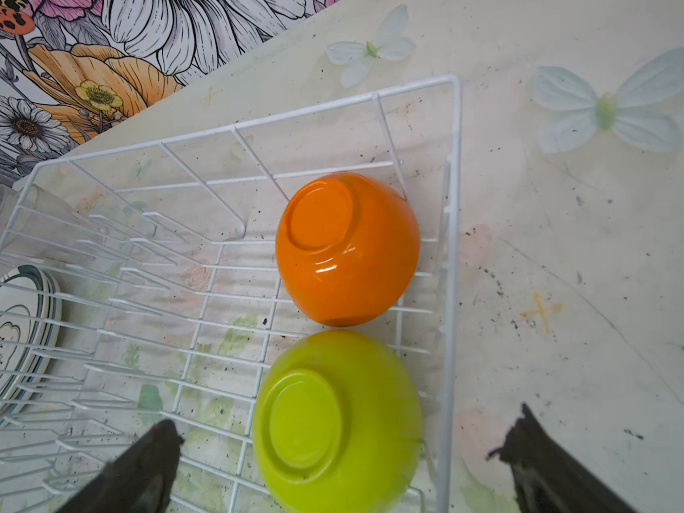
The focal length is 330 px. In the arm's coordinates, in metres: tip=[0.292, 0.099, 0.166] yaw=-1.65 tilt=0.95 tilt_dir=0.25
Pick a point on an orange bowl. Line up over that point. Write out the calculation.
Orange bowl: pixel (347, 237)
Where the gripper would land: (436, 417)
Gap right in the image ≈ -0.032 m
Gap up in the image ≈ 0.102 m
Image right, in the arm's axes = (cos(yaw), sin(yaw)) = (cos(-1.65), sin(-1.65)) = (-0.079, -0.997)
Image up, in the arm's axes = (-sin(yaw), cos(yaw)) = (0.997, -0.079)
Move = gap right × image right + gap up × image up = -0.032 × (-0.079, -0.997) + 0.102 × (0.997, -0.079) = (0.104, 0.024) m
Target = tip + move = (0.292, 0.099) + (0.104, 0.024) = (0.396, 0.123) m
Length of the move = √(0.104² + 0.024²) = 0.107 m
Lined up before moving (within 0.02 m)? 0.107 ≥ 0.02, so no
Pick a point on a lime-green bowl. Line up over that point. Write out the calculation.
Lime-green bowl: pixel (337, 421)
Where the gripper would land: (436, 417)
Gap right in the image ≈ -0.036 m
Gap up in the image ≈ 0.001 m
Image right, in the arm's axes = (cos(yaw), sin(yaw)) = (cos(-1.65), sin(-1.65)) = (-0.079, -0.997)
Image up, in the arm's axes = (-sin(yaw), cos(yaw)) = (0.997, -0.079)
Move = gap right × image right + gap up × image up = -0.036 × (-0.079, -0.997) + 0.001 × (0.997, -0.079) = (0.004, 0.036) m
Target = tip + move = (0.292, 0.099) + (0.004, 0.036) = (0.296, 0.135) m
Length of the move = √(0.004² + 0.036²) = 0.036 m
Lined up before moving (within 0.02 m)? 0.036 ≥ 0.02, so no
